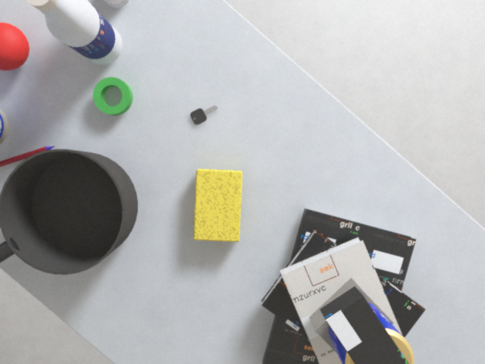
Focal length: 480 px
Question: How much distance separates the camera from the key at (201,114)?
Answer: 29 inches

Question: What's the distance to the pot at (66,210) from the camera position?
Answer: 29 inches

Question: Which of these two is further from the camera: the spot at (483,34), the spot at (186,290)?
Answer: The spot at (483,34)

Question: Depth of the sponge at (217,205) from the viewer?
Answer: 28 inches

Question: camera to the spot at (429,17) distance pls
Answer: 62 inches

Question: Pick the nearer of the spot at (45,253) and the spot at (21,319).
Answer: The spot at (45,253)

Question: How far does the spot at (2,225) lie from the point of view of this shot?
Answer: 25 inches

